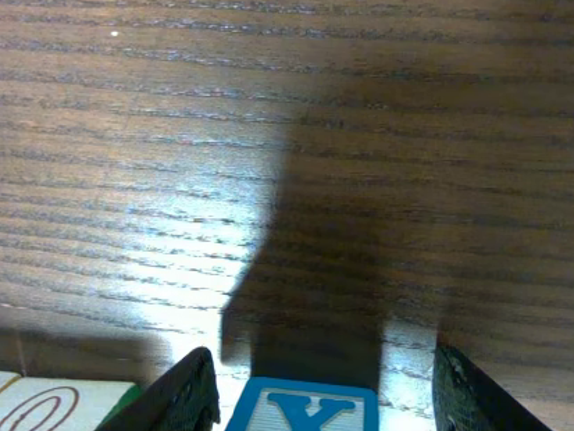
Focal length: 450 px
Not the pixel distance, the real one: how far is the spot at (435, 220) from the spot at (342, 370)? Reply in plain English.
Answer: About 3.9 cm apart.
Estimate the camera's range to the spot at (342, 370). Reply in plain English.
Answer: Roughly 9.9 cm.
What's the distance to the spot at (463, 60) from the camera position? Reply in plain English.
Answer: Roughly 8.0 cm.
